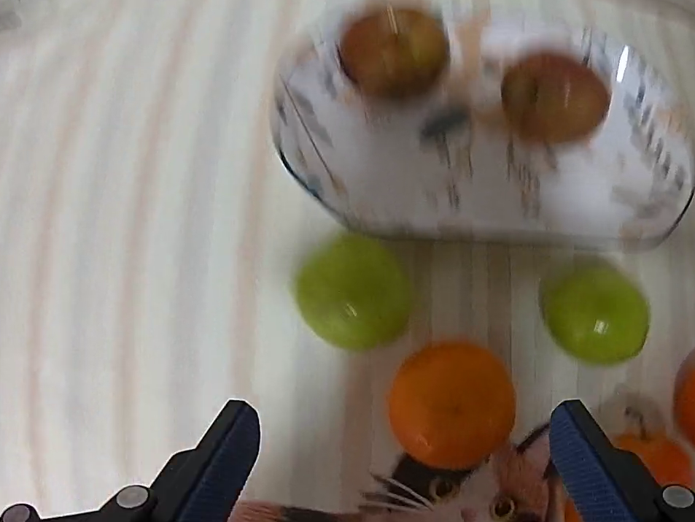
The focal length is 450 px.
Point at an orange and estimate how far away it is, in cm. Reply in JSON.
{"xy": [453, 398], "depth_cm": 20.1}
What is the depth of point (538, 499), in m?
0.243
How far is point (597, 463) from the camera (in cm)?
8.5
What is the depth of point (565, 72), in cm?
21.4
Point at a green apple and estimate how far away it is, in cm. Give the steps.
Location: (352, 290)
Edge pixels: (323, 247), (385, 342)
Span in the image = √((385 − 323)² + (342 − 247)²) = 113 px
Actual span ≈ 5.4 cm
Distance = focal length × actual span ÷ span in the image = 450 × 5.4 ÷ 113 = 21.5 cm
